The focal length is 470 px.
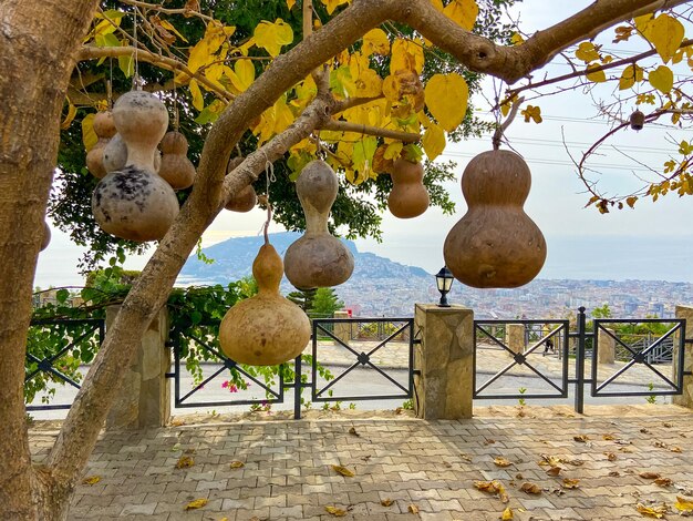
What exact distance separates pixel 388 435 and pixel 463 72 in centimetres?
464

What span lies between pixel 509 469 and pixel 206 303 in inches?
132

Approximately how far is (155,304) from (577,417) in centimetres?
518

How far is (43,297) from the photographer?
5762 mm

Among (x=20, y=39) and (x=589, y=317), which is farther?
(x=589, y=317)

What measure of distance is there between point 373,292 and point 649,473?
23.8 ft

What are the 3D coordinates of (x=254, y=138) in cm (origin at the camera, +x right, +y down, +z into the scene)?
(-127, -168, 650)

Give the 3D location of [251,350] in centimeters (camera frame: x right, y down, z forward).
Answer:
(-33, 32, 167)

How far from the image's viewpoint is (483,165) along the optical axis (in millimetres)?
1424

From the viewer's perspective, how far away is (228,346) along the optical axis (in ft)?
5.67

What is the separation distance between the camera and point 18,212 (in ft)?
3.47

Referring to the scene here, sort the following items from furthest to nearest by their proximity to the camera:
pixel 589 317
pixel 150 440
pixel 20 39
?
pixel 589 317 → pixel 150 440 → pixel 20 39

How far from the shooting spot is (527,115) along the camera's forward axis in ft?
8.26

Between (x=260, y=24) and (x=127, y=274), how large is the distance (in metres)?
4.64

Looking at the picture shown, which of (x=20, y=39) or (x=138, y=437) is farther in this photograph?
(x=138, y=437)

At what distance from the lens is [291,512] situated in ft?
10.6

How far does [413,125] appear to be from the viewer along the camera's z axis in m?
2.03

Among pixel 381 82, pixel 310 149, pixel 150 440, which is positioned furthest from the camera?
pixel 150 440

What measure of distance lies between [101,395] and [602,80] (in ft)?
7.11

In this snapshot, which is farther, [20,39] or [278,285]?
[278,285]

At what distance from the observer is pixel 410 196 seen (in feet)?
7.37

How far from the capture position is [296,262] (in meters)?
1.89

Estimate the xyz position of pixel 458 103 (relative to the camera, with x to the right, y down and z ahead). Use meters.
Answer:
(0.29, -0.41, 1.23)
